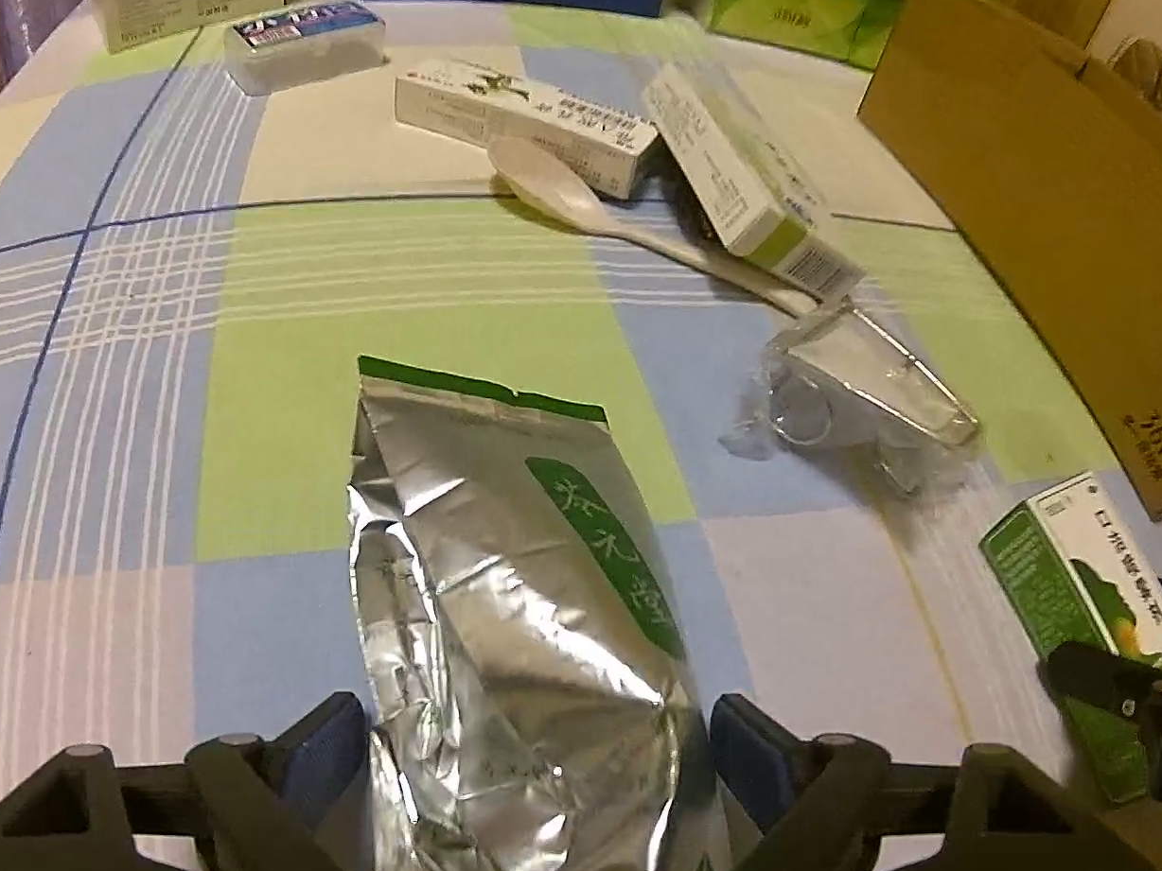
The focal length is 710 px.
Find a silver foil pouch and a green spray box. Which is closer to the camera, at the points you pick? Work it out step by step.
Silver foil pouch: at (537, 734), depth ≈ 12.1 cm
Green spray box: at (1064, 555), depth ≈ 18.7 cm
Comparison: 12.1 < 18.7
Closer: silver foil pouch
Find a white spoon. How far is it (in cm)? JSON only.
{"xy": [543, 183], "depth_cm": 28.6}
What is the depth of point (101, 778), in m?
0.08
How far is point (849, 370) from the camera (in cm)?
20.9
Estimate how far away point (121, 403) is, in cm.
20.7
